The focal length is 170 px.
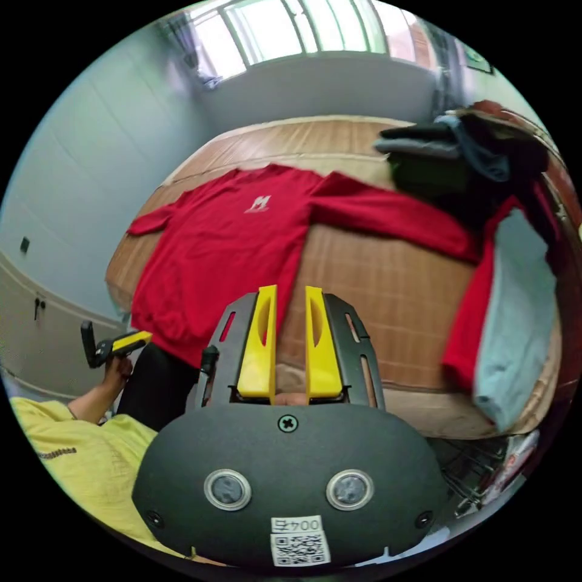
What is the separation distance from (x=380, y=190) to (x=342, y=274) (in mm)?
332

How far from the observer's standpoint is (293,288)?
39.0 centimetres

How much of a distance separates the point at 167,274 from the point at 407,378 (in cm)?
74.0

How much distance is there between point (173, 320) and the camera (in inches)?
16.44

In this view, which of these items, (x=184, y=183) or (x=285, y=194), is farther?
(x=184, y=183)

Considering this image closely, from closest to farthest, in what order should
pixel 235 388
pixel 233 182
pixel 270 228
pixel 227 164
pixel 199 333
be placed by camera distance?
pixel 235 388 → pixel 199 333 → pixel 270 228 → pixel 233 182 → pixel 227 164

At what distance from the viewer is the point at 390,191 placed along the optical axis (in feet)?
1.386

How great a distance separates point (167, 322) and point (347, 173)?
803 mm

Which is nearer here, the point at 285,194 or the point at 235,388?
the point at 235,388

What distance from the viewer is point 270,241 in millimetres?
445

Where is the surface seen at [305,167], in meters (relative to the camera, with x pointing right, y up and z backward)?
(0.062, 0.534, -0.584)

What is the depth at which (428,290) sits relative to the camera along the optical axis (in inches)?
12.36

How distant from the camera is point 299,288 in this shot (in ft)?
1.268

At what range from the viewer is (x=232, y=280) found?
0.426m

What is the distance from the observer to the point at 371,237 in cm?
39.8

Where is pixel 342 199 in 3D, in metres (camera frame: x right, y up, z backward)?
(0.152, 0.279, -0.435)

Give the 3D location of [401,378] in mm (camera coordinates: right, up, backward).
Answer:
(213, -161, -260)

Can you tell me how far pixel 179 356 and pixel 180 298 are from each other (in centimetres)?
17.0

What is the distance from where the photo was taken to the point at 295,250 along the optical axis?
1.369ft

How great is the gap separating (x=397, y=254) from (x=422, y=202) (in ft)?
0.846

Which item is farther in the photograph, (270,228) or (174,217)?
(174,217)

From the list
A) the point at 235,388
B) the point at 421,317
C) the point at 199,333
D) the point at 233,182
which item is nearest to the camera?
the point at 235,388

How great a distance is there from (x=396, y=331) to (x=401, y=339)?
0.066 feet
